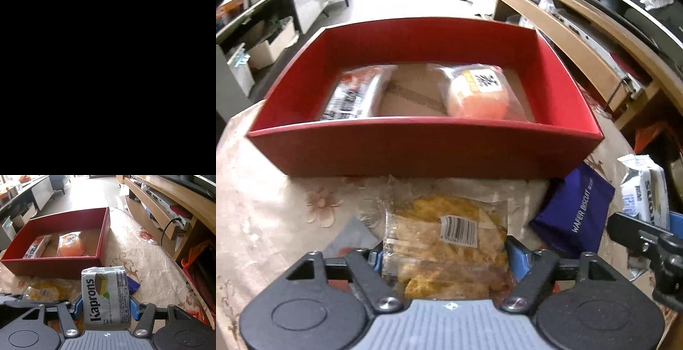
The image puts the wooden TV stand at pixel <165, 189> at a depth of 10.9 inches.
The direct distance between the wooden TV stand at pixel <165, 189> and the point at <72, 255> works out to 12.9 inches.
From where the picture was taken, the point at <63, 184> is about 50.0 inches away.
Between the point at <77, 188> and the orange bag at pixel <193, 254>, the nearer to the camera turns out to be the orange bag at pixel <193, 254>.
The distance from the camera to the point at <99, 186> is 58.1 inches.
